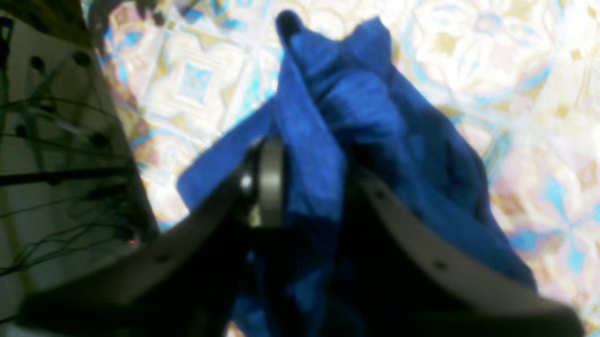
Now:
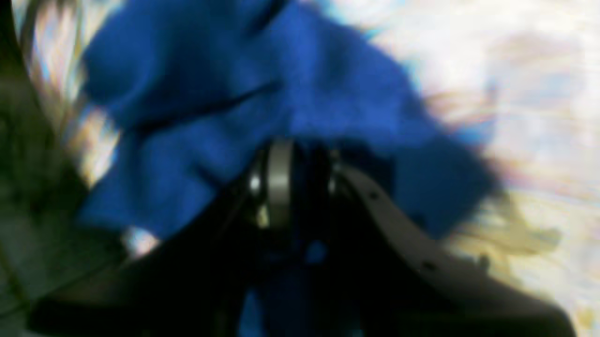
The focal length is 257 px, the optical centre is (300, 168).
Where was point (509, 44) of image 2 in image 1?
[538, 151]
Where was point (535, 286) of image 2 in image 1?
out of view
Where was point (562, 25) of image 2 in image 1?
[589, 143]
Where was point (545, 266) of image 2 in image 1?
out of view
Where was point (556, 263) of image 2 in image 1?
out of view
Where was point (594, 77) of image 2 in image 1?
out of view
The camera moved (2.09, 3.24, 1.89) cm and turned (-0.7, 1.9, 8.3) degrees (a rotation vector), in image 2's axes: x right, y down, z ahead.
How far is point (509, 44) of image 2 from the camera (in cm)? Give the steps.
Same point in image 1: (538, 151)
Lens distortion: small
Without the rotation = (538, 151) rotated by (0.7, -1.9, -8.3) degrees = (518, 116)
Shift in y = 116 - 44 = 72 px
Pixels from centre = 116 - 168 = -52 px
Depth = (focal length * move down - pixels from centre * move ahead) / shift = (257 * 3.24 - (-52) * 1.89) / 72 = (832.68 - (-98.28)) / 72 = 930.96 / 72 = 12.9 cm
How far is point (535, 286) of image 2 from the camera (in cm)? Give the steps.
Same point in image 1: out of view, so can't triangulate
Estimated depth ≈ 13.9 cm
